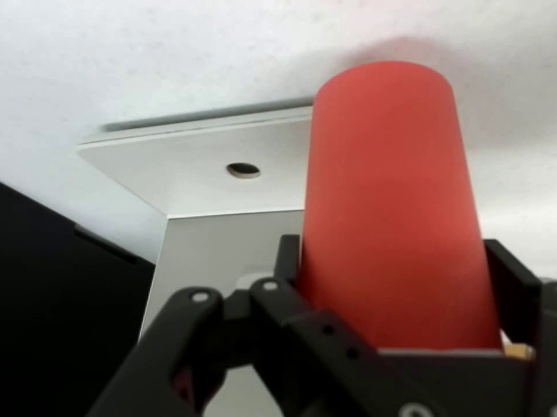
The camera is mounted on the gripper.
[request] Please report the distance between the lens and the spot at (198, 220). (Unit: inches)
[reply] 12.9 in.
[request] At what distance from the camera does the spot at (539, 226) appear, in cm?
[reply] 33.2 cm.
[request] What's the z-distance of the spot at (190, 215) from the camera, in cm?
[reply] 32.5 cm.
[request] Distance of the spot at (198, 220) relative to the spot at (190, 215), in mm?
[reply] 7 mm.
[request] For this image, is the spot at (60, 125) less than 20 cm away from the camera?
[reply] No.
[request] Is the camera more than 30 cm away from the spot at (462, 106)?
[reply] No.
